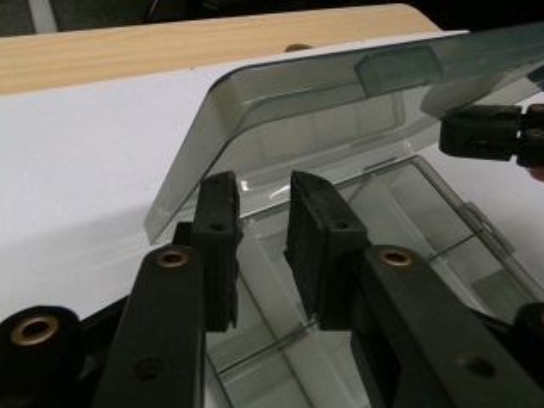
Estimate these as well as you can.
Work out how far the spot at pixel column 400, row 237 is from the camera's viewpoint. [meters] That's 0.24 m.
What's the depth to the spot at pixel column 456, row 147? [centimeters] Roughly 24 cm from the viewpoint.
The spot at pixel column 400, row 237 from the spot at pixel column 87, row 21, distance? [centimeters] Estimated: 144 cm.
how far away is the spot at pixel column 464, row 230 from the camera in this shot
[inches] That's 10 in.
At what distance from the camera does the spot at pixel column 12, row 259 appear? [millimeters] Approximately 193 mm.
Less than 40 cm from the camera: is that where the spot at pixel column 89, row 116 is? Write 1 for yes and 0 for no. 1
